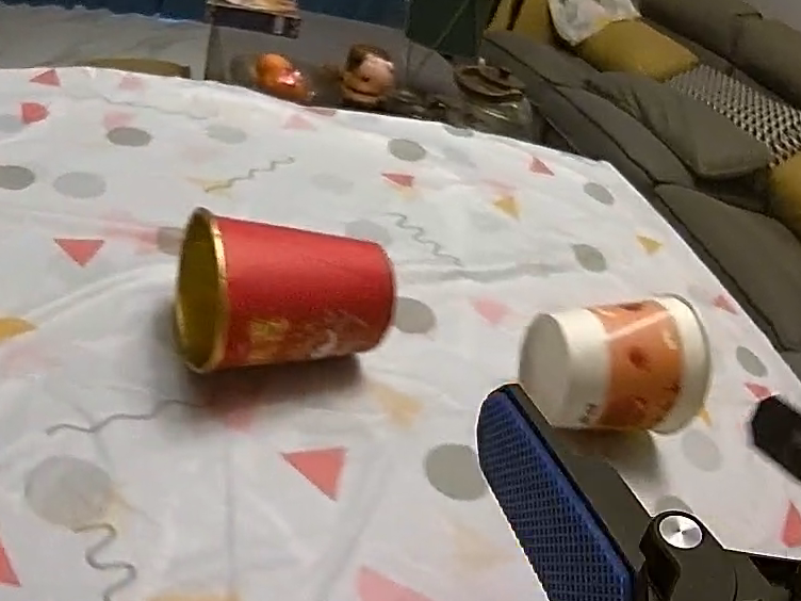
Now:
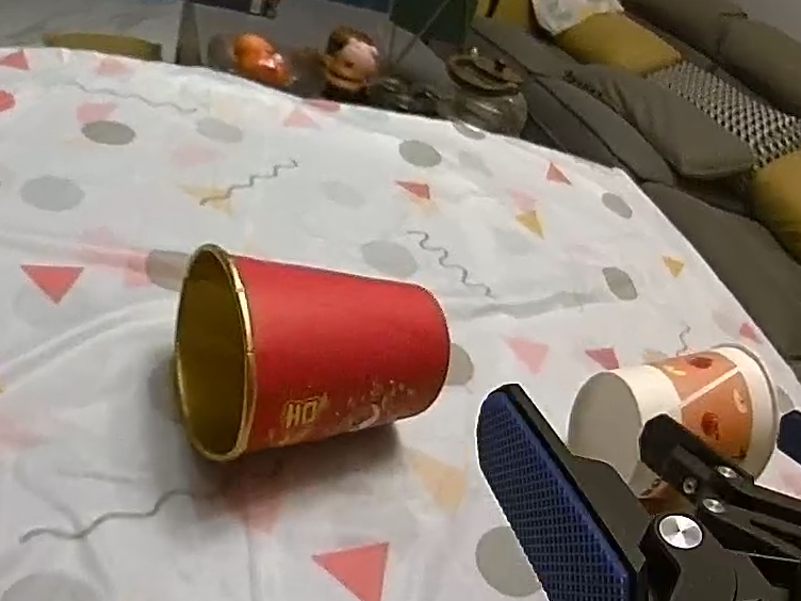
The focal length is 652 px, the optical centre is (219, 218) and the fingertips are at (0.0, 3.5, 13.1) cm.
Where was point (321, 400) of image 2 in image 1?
[282, 322]
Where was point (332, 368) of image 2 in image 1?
[291, 297]
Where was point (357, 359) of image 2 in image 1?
[313, 293]
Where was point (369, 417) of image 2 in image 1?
[326, 341]
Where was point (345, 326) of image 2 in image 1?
[303, 268]
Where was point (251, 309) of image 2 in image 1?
[226, 254]
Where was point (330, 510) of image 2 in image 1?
[297, 420]
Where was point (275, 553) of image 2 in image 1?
[249, 448]
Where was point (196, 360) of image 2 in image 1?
[191, 305]
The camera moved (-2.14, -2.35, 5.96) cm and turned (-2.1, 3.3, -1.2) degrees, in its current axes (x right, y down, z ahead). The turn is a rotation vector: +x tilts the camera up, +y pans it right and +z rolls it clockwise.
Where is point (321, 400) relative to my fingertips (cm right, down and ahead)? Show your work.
Match in image 1: (282, 322)
Lens distortion: small
Corrected for the turn = (282, 322) rotated by (2.1, -3.3, 1.2) degrees = (242, 298)
Parallax in y = 298 - 400 = -102 px
Pixels from centre = 298 - 218 = 80 px
Depth = (focal length * move down - pixels from centre * move ahead) / parallax = (652 * (-2.35) - 80 * 5.96) / (-102) = (-1532.2 - 476.8) / (-102) = -2009 / (-102) = 19.7 cm
Right of the camera ≈ 3.2 cm
Down from the camera ≈ 5.7 cm
From the fingertips = (right, down, depth) - fingertips = (3.2, 5.7, 19.7) - (0.0, 3.5, 13.1) = (3.2, 2.2, 6.6) cm
Between the fingers? no
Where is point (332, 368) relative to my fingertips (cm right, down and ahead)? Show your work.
Match in image 1: (291, 297)
Lens distortion: small
Corrected for the turn = (291, 297) rotated by (2.1, -3.3, 1.2) degrees = (252, 274)
Parallax in y = 274 - 368 = -94 px
Pixels from centre = 274 - 218 = 56 px
Depth = (focal length * move down - pixels from centre * move ahead) / parallax = (652 * (-2.35) - 56 * 5.96) / (-94) = (-1532.2 - 333.76) / (-94) = -1865.96 / (-94) = 19.9 cm
Right of the camera ≈ 3.5 cm
Down from the camera ≈ 4.7 cm
From the fingertips = (right, down, depth) - fingertips = (3.5, 4.7, 19.9) - (0.0, 3.5, 13.1) = (3.5, 1.2, 6.8) cm
Between the fingers? no
